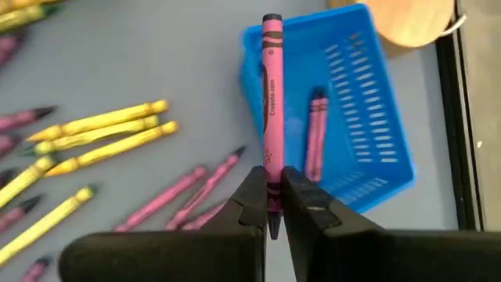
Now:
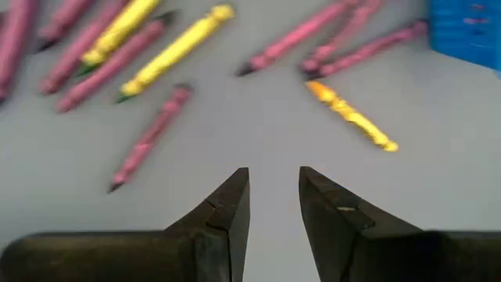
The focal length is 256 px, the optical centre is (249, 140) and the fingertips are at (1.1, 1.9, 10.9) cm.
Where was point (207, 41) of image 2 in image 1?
[64, 221]
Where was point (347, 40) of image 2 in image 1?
[201, 204]
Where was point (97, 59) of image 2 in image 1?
out of view
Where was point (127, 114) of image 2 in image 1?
out of view
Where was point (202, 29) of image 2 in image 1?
[62, 210]
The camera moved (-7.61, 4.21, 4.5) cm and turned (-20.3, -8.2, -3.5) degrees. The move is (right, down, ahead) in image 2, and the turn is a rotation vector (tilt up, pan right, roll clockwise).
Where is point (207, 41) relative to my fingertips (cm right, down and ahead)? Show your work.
Match in image 1: (64, 221)
Lens distortion: small
Without the rotation = (64, 221) rotated by (20.3, 8.2, 3.5) degrees = (119, 116)
Disparity in x = 119 - 207 = -88 px
Pixels from centre = 119 - 249 = -130 px
Depth = (focal length × move right - pixels from centre × move ahead) / disparity = (256 × (-7.61) - (-130) × 4.5) / (-88) = (-1948.16 - (-585)) / (-88) = -1363.16 / (-88) = 15.5 cm
Right of the camera = (x - centre x) × depth / focal length = (207 - 249) × 15.5 / 256 = -2.5 cm
Down from the camera = (y - centre y) × depth / focal length = (41 - 140) × 15.5 / 256 = -6.0 cm
From the fingertips = (right, down, depth) - fingertips = (-2.5, -6.0, 15.5) - (1.1, 1.9, 10.9) = (-3.6, -7.9, 4.6) cm
Would the fingertips close on that exact spot? no
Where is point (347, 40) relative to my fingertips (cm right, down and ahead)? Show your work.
Match in image 1: (201, 204)
Lens distortion: small
Without the rotation = (201, 204) rotated by (20.3, 8.2, 3.5) degrees = (238, 110)
Disparity in x = 238 - 347 = -109 px
Pixels from centre = 238 - 249 = -11 px
Depth = (focal length × move right - pixels from centre × move ahead) / disparity = (256 × (-7.61) - (-11) × 4.5) / (-109) = (-1948.16 - (-49.5)) / (-109) = -1898.66 / (-109) = 17.4 cm
Right of the camera = (x - centre x) × depth / focal length = (347 - 249) × 17.4 / 256 = 6.7 cm
Down from the camera = (y - centre y) × depth / focal length = (40 - 140) × 17.4 / 256 = -6.8 cm
From the fingertips = (right, down, depth) - fingertips = (6.7, -6.8, 17.4) - (1.1, 1.9, 10.9) = (5.6, -8.7, 6.5) cm
Would the fingertips close on that exact spot? no
